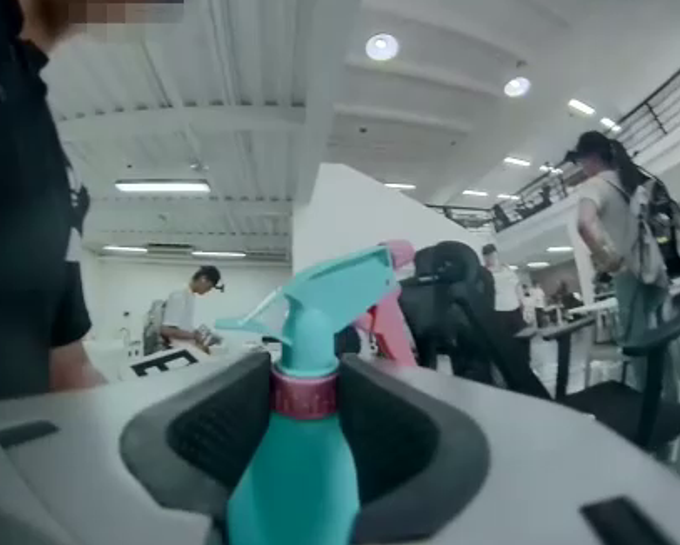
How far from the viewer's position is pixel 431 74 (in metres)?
4.21

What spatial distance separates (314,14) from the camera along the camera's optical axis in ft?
3.21

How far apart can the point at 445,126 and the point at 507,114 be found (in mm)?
1556

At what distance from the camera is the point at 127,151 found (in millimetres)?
2029

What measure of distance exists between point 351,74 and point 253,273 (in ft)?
15.76

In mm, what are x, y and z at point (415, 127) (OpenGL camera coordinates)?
(1950, 3486, -5552)

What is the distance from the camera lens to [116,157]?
208.7 cm

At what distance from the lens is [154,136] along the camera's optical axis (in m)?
1.91

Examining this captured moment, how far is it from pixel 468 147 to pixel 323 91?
19.746ft

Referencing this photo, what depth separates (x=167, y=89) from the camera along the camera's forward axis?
1.39 m

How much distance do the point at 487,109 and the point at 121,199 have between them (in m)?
7.98

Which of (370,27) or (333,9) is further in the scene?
(370,27)

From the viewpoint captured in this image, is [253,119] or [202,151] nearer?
[253,119]

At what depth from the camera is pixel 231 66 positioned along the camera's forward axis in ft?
4.42

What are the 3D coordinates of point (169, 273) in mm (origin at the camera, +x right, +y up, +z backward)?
(-3951, -133, -5141)

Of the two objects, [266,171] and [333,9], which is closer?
[333,9]

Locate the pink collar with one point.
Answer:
(306,393)

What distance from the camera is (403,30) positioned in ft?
10.75
